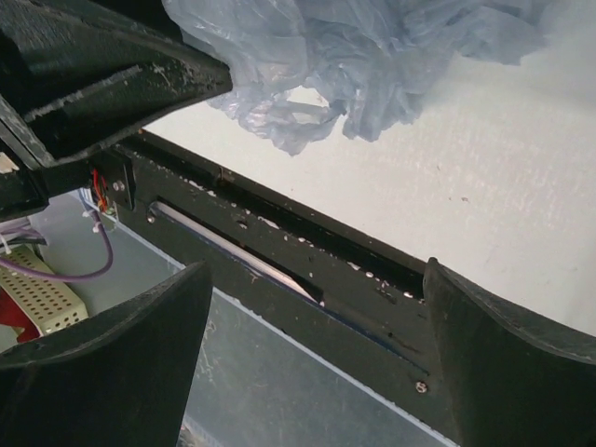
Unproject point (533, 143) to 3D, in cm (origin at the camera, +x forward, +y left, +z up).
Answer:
(20.3, -12.4, 4.2)

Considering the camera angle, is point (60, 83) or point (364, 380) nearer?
point (60, 83)

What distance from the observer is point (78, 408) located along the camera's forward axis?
2.71 inches

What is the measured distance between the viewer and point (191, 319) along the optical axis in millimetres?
126

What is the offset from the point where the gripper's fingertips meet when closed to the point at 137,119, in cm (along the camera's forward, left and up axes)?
(2.3, 7.5, 6.1)

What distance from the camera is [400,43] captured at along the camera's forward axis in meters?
0.214

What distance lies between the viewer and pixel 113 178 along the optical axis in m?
0.498

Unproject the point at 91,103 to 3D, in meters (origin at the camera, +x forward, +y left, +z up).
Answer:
(0.165, 0.082, 0.048)

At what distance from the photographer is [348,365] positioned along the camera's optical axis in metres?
0.363

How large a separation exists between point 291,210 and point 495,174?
171mm

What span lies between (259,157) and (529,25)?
21.4 cm

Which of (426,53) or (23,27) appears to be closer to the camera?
(23,27)

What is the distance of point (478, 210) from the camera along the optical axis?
0.777ft

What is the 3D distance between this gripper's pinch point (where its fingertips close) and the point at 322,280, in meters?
0.199

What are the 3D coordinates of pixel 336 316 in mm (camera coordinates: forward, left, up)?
(351, -34, -81)

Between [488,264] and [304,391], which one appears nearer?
[488,264]

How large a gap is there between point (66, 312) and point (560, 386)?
0.833 m

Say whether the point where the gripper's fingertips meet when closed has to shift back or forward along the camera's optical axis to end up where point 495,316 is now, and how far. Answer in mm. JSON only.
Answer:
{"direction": "back", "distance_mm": 59}

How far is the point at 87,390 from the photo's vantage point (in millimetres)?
71

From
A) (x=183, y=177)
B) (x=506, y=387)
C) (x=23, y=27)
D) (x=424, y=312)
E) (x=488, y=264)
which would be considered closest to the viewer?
(x=506, y=387)

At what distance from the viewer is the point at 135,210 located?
503 millimetres

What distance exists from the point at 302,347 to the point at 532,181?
0.272 m

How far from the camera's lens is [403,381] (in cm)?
32.7

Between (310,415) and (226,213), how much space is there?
0.244 m

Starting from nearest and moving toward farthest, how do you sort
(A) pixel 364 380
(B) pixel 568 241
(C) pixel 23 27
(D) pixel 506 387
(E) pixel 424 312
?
(D) pixel 506 387 < (C) pixel 23 27 < (B) pixel 568 241 < (E) pixel 424 312 < (A) pixel 364 380

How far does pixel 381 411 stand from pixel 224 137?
28.5 centimetres

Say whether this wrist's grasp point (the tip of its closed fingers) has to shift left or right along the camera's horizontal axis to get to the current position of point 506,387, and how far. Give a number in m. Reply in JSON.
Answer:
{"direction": "right", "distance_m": 0.037}
